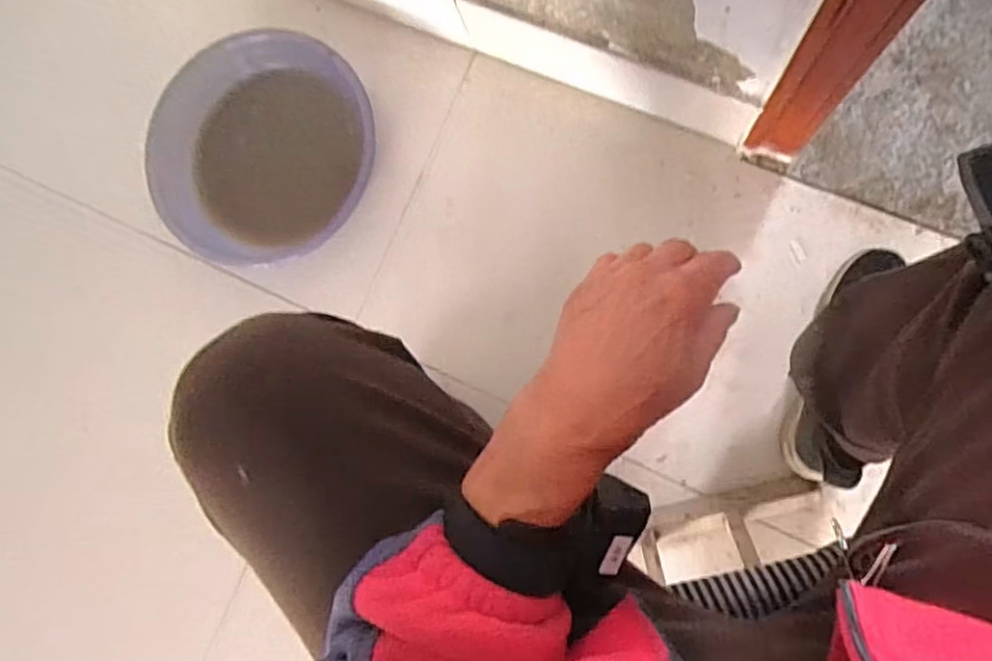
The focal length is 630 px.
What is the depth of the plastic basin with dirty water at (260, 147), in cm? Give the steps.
Opposite edges: (260, 28), (260, 264)
Actual size ~ 29.3 cm
Size in the image = 264 - 28 = 236 px
Depth = focal length * actual size / size in the image = 630 * 29.3 / 236 = 78.2 cm
